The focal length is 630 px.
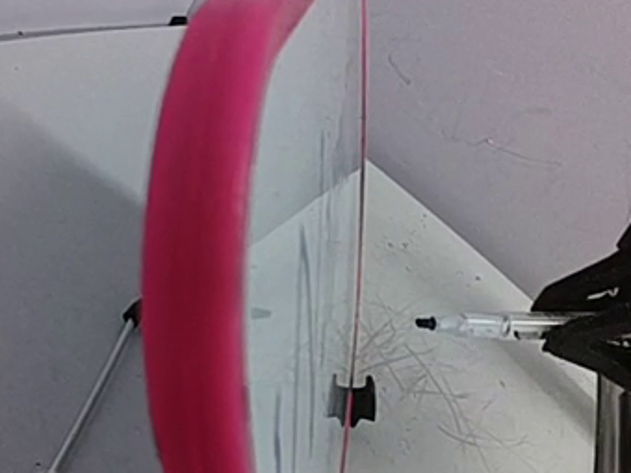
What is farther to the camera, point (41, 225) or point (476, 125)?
point (476, 125)

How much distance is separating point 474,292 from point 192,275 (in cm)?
66.5

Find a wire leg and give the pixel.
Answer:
[80, 416]

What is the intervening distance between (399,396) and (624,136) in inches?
17.86

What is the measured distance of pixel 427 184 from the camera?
80.5 cm

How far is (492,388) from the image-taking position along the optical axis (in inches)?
21.61

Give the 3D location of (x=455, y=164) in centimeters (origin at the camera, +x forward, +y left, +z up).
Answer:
(78.5, -17.7, 9.2)

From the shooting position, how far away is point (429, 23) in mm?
751

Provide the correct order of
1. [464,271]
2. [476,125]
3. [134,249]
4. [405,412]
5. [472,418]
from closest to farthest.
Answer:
[134,249] → [405,412] → [472,418] → [464,271] → [476,125]

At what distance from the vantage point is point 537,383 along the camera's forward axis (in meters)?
0.607

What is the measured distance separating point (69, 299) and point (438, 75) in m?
0.560

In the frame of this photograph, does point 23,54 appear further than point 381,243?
No

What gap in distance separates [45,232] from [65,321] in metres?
0.075

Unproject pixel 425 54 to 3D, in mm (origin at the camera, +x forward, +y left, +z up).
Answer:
(763, -139, 227)

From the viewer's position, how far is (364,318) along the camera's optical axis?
0.520 m

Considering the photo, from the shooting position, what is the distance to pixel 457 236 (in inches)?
31.80

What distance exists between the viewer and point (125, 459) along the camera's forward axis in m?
0.298

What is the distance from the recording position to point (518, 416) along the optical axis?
54.2cm
